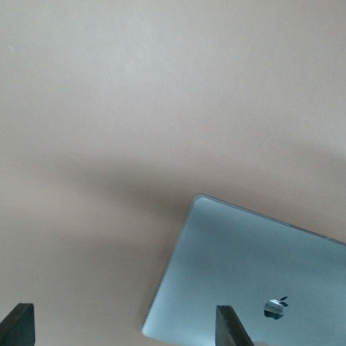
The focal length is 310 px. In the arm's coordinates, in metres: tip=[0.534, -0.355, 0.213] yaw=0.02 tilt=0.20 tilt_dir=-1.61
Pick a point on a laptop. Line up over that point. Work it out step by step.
Laptop: pixel (270, 291)
Spot straight below the gripper: (138, 194)
Gap right in the image ≈ 0.169 m
Gap up in the image ≈ -0.131 m
Image right, in the arm's axes = (cos(yaw), sin(yaw)) = (cos(0.02), sin(0.02)) = (1.000, 0.020)
Image up, in the arm's axes = (-sin(yaw), cos(yaw)) = (-0.020, 1.000)
Move = gap right × image right + gap up × image up = 0.169 × (1.000, 0.020) + (-0.131) × (-0.020, 1.000) = (0.172, -0.128) m
Goal = tip + move = (0.534, -0.355) + (0.172, -0.128) = (0.706, -0.483) m
Distance to move = √(0.172² + (-0.128)²) = 0.214 m
Lined up before the move (within 0.02 m)? 0.214 ≥ 0.02, so no
